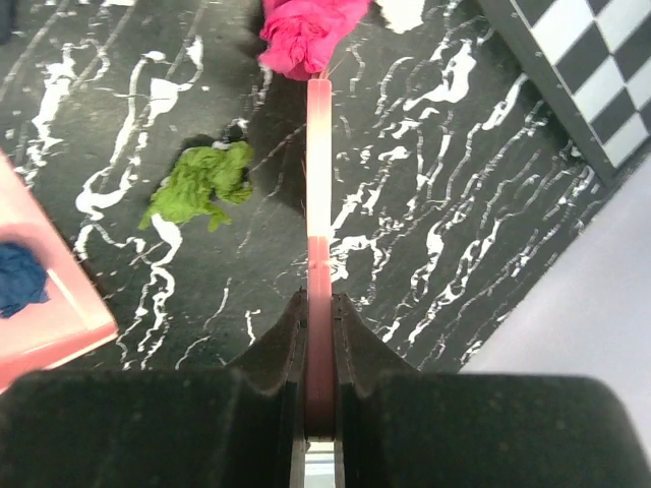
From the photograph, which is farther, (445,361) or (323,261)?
(445,361)

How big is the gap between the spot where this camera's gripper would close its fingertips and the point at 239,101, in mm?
142

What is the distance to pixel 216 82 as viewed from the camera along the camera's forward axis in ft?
0.726

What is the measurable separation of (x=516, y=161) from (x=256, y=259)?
0.754 ft

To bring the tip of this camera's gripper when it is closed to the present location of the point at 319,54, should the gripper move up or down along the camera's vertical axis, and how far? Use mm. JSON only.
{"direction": "up", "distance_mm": 115}

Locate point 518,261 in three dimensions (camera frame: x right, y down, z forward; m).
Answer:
(0.201, 0.014, 0.416)

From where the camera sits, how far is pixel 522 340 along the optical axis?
18.40 inches

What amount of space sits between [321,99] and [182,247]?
18.2 centimetres

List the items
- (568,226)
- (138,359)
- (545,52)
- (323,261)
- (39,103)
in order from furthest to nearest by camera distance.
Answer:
(568,226), (138,359), (545,52), (39,103), (323,261)

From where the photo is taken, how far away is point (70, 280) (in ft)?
0.830

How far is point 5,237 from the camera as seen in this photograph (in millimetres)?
223

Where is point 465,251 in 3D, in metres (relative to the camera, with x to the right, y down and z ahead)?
(0.132, 0.003, 0.377)

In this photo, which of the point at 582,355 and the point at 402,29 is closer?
the point at 402,29

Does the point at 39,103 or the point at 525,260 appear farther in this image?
the point at 525,260

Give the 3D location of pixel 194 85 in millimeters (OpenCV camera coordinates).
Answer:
(-72, -89, 218)

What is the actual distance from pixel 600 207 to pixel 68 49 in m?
0.472

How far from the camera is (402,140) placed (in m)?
0.284

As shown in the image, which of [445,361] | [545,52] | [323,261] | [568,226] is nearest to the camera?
[323,261]

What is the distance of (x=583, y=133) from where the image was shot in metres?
0.314

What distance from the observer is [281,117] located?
24.5cm

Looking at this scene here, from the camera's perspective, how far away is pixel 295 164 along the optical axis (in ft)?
0.872

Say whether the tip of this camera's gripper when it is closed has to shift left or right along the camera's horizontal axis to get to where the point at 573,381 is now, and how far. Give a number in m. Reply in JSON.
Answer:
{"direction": "right", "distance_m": 0.024}

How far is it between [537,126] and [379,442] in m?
0.351

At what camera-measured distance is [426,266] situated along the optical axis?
36.9 centimetres

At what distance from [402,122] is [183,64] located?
0.145 metres

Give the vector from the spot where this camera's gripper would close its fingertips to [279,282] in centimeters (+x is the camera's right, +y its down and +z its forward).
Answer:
(-3.6, 0.7, 17.0)

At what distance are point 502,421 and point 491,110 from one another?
309 mm
